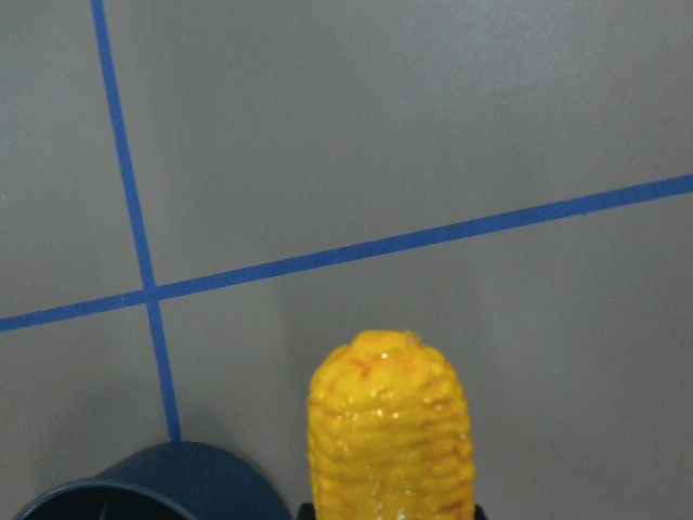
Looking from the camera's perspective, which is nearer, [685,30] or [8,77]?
[685,30]

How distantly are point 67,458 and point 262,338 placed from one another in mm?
180

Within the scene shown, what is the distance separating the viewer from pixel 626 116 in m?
0.294

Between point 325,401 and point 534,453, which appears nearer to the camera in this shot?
point 325,401

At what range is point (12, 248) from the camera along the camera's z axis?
38.4 cm

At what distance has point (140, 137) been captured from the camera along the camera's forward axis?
14.22 inches

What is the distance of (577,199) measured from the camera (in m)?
0.299

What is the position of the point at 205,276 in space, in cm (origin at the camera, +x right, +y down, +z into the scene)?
(-9.9, 1.3, 34.9)

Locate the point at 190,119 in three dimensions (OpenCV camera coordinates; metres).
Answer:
(-0.111, -0.098, 0.353)

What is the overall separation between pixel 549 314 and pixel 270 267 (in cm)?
18.0

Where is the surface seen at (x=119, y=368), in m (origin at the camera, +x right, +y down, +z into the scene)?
(-0.165, 0.080, 0.362)

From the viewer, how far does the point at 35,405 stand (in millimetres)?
378

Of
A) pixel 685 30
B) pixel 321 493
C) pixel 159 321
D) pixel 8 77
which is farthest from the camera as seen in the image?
pixel 8 77

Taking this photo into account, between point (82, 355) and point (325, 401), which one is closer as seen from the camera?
point (325, 401)

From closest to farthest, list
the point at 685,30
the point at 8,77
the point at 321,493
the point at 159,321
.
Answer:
the point at 321,493, the point at 685,30, the point at 159,321, the point at 8,77

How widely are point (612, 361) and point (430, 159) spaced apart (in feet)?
0.534

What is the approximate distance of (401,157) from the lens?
321 mm

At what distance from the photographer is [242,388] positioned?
0.342m

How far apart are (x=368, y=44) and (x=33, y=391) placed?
0.353m

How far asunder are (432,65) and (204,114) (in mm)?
160

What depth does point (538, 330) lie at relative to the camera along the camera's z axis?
303mm

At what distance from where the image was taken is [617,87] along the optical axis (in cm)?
29.5

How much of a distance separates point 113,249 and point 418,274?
22.2 cm
